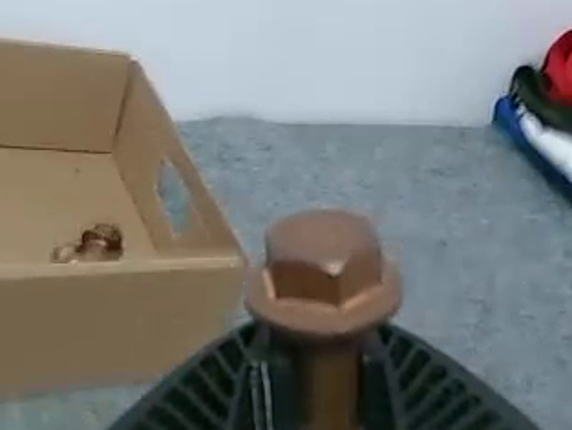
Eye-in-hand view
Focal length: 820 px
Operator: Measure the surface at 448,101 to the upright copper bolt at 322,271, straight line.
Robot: 633 mm.
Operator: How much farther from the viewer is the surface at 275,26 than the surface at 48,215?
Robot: 136 mm.
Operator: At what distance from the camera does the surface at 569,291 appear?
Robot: 545 mm.
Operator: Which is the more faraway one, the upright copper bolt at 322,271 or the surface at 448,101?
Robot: The surface at 448,101.
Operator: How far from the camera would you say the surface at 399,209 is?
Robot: 569 mm.
